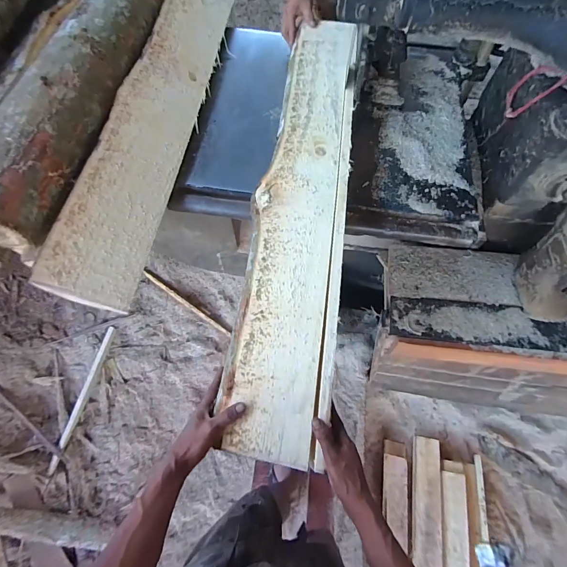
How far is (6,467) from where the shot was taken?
3.570 ft

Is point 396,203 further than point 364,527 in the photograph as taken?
Yes

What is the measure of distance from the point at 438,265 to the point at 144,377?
3.598ft

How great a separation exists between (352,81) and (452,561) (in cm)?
159.1

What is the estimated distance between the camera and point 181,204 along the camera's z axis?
842mm

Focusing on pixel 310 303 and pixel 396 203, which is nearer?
pixel 310 303

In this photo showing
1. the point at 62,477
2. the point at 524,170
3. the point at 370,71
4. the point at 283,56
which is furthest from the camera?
the point at 62,477

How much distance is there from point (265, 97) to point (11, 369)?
120.3cm

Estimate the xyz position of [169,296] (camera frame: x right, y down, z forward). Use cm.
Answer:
(-44.1, 4.6, 134.7)

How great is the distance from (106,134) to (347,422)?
4.083 feet

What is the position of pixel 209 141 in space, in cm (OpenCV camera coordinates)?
(-19.8, -38.2, 90.9)

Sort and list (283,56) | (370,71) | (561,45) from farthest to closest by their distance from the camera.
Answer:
1. (283,56)
2. (370,71)
3. (561,45)

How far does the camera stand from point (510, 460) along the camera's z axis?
140.6 centimetres

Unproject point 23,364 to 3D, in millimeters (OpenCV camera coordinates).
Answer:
(-887, 275, 1208)

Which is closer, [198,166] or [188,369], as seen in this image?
[198,166]

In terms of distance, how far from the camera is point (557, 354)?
0.894 metres

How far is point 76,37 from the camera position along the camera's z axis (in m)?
0.770

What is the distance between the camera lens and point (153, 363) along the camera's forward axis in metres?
1.307

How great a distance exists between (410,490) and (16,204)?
5.131 feet

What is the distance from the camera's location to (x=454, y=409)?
57.22 inches

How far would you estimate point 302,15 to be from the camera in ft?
3.174

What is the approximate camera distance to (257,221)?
2.334 feet

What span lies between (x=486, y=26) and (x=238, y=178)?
592mm
